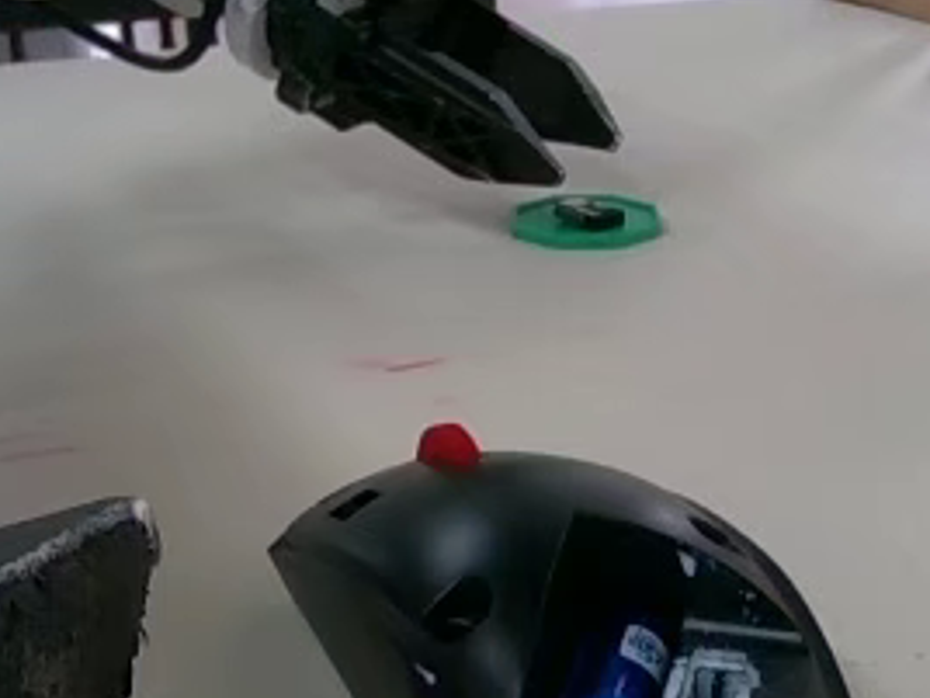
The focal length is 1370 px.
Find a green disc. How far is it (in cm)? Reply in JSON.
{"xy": [570, 220], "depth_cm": 42.6}
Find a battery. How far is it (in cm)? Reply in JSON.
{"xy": [615, 689], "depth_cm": 17.6}
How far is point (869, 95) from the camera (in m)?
0.651
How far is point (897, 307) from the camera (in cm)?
37.6
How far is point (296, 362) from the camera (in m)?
0.344
